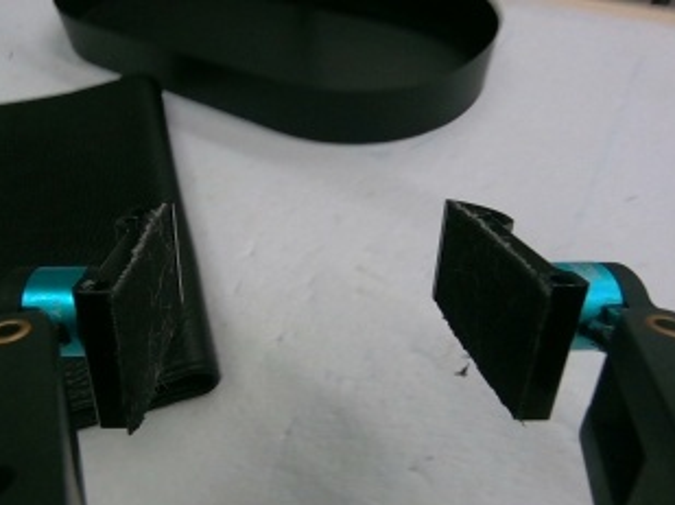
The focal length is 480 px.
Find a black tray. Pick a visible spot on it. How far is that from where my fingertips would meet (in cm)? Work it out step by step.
Where the fingertips would meet: pixel (308, 289), depth ≈ 11.2 cm
Black tray: pixel (357, 71), depth ≈ 28.0 cm
Ahead = object depth − fingertip depth = 28.0 − 11.2 = 16.8 cm
Right of the fingertips ≈ 4.2 cm
Down from the fingertips ≈ -11.9 cm
Total distance = √(ahead² + right² + down²) = √(16.8² + 4.2² + (-11.9)²) = 21.0 cm
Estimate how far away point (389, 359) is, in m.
0.16
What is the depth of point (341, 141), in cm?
23.4
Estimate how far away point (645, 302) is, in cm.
7.8
